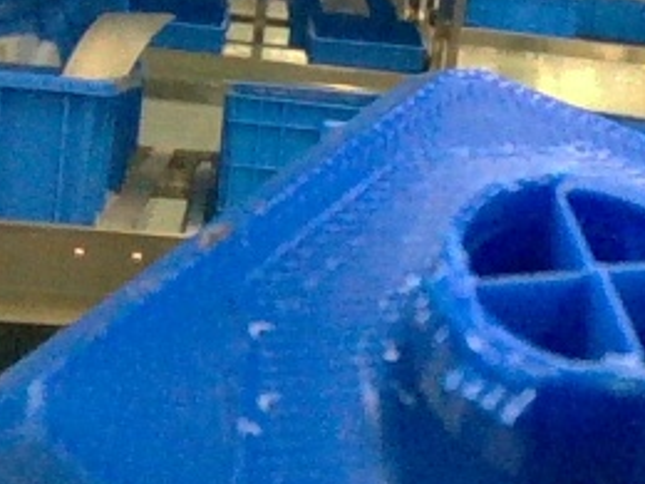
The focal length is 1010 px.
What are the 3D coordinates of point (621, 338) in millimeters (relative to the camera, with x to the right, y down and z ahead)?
(22, 7, 73)

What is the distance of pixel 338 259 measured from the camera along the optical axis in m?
0.088

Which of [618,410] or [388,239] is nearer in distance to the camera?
[618,410]

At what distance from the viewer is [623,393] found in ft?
0.214

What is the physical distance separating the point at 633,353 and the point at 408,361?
0.016m

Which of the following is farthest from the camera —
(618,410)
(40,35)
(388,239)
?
(40,35)

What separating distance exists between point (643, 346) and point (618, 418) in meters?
0.012

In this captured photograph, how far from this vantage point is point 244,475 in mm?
69

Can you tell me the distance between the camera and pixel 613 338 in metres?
0.074

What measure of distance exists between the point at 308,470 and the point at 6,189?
3.428 feet

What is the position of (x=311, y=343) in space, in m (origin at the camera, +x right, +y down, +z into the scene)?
(-0.001, 0.008, 0.079)

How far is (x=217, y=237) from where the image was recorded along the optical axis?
0.093 m

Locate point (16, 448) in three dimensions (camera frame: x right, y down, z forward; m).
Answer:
(-0.020, 0.014, 0.070)

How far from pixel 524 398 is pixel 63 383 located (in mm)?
33

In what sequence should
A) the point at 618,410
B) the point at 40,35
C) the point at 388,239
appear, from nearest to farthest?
the point at 618,410
the point at 388,239
the point at 40,35

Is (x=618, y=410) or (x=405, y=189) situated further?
(x=405, y=189)

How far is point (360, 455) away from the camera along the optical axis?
2.75 inches

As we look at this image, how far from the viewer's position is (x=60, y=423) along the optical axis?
0.071 meters

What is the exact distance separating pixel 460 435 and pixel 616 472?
1.1 cm

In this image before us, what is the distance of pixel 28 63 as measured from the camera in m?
1.535

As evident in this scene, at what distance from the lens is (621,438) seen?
6.7 cm
